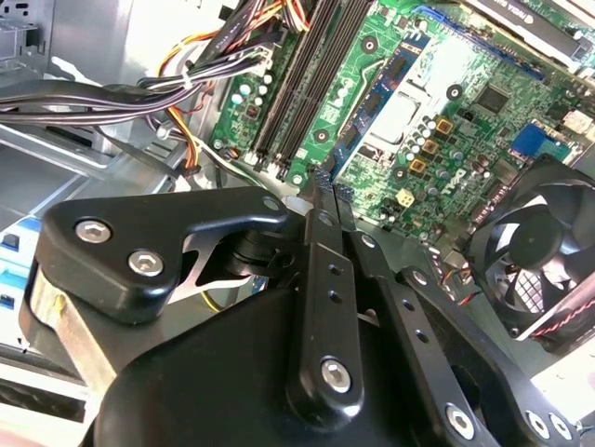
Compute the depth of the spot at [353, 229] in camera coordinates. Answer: Approximately 13.3 centimeters.
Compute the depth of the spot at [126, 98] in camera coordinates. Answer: Approximately 20.7 centimeters.
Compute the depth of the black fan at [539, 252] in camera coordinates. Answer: Approximately 22.4 centimeters.
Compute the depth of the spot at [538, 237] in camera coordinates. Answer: Approximately 22.8 centimeters.
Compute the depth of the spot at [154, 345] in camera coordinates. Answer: Approximately 6.9 centimeters.
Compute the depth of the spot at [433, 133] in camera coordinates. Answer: Approximately 29.3 centimeters.
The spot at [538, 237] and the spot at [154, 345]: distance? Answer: Approximately 23.9 centimeters.
